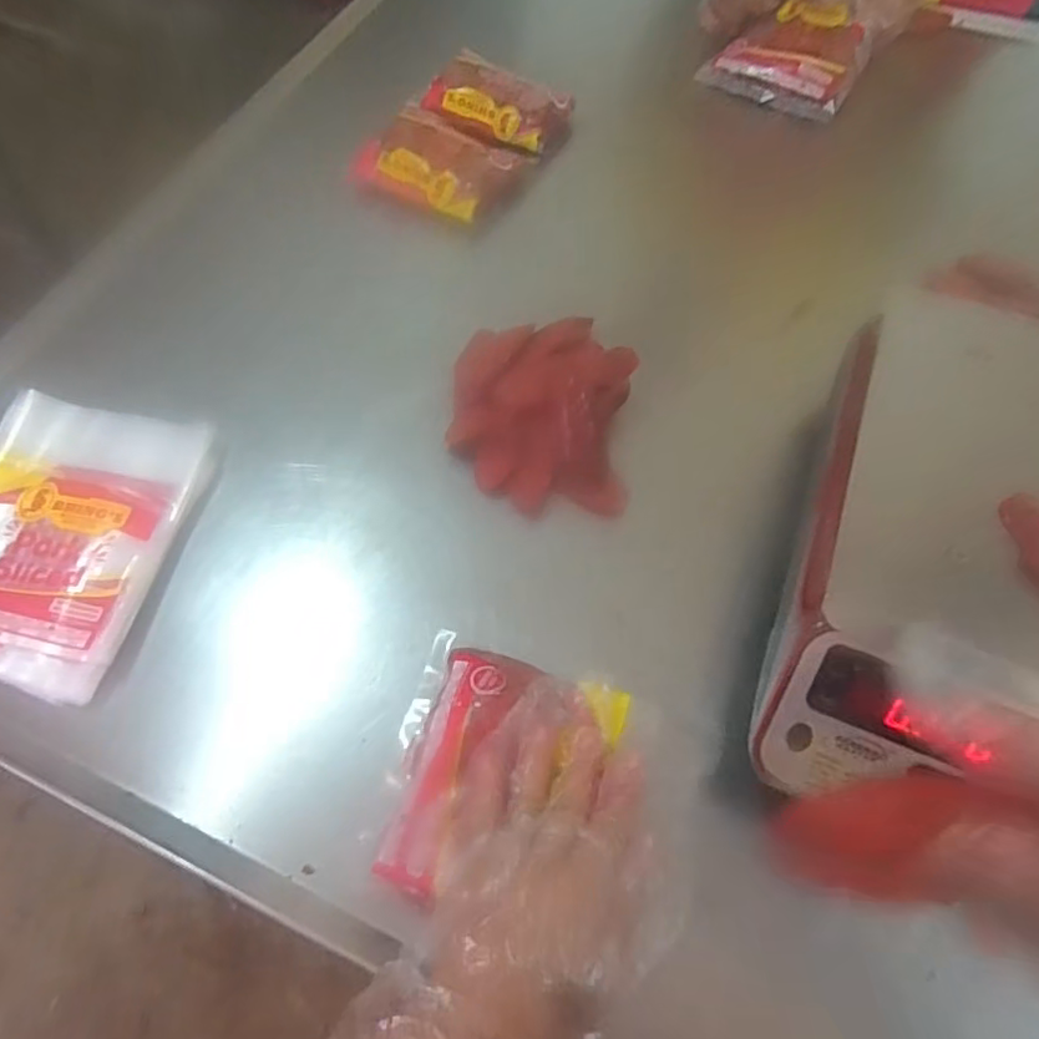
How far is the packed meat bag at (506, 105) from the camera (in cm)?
66.7
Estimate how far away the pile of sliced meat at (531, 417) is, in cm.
51.0
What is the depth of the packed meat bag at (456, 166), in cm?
64.6
